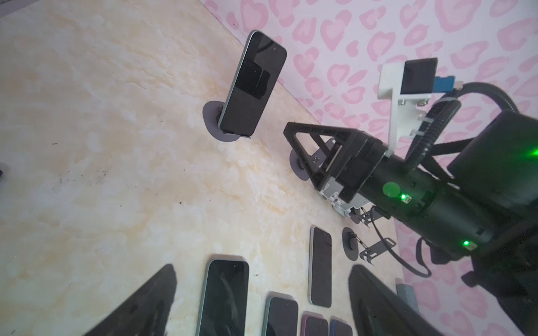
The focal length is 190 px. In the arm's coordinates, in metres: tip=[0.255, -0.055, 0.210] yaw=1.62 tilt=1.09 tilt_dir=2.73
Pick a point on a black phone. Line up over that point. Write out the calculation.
Black phone: at (320, 274)
Spot straight below the gripper: (158, 268)
Error right in the picture ≈ 0.327 m
Error up in the picture ≈ -0.017 m
Picture right, in the arm's axes = (cos(yaw), sin(yaw)) = (cos(1.62), sin(1.62)) = (-0.049, 0.999)
Picture up, in the arm's axes = (-sin(yaw), cos(yaw)) = (-0.999, -0.049)
Move = error right · picture right + error up · picture up = 0.327 · (-0.049, 0.999) + (-0.017) · (-0.999, -0.049) = (0.001, 0.328) m
New position = tip + move = (0.255, -0.055) + (0.001, 0.328) = (0.256, 0.273) m
Length of the move = √(0.001² + 0.328²) = 0.328 m
Lined up before the move (within 0.02 m)? 0.328 ≥ 0.02, so no
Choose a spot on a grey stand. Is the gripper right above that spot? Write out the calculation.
Grey stand: at (213, 106)
Spot straight below the gripper: (158, 268)
Error right in the picture ≈ 0.041 m
Error up in the picture ≈ 0.263 m
Picture right, in the arm's axes = (cos(yaw), sin(yaw)) = (cos(1.62), sin(1.62)) = (-0.049, 0.999)
Picture up, in the arm's axes = (-sin(yaw), cos(yaw)) = (-0.999, -0.049)
Move = error right · picture right + error up · picture up = 0.041 · (-0.049, 0.999) + 0.263 · (-0.999, -0.049) = (-0.265, 0.028) m
New position = tip + move = (0.255, -0.055) + (-0.265, 0.028) = (-0.010, -0.027) m
Length of the move = √((-0.265)² + 0.028²) = 0.266 m
Lined up (within 0.02 m)? 0.266 ≥ 0.02, so no
